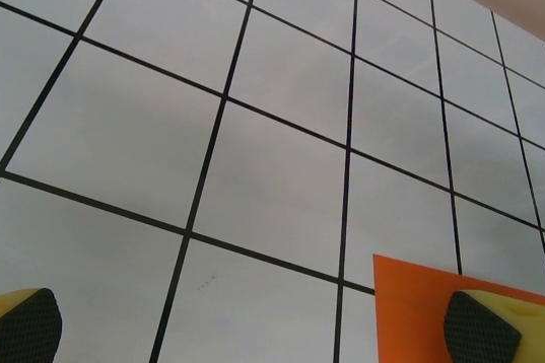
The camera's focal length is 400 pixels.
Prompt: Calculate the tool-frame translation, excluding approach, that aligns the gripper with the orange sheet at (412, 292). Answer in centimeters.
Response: 10.7 centimeters right, 12.2 centimeters down.

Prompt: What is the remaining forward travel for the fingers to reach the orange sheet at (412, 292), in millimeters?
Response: 130 millimeters.

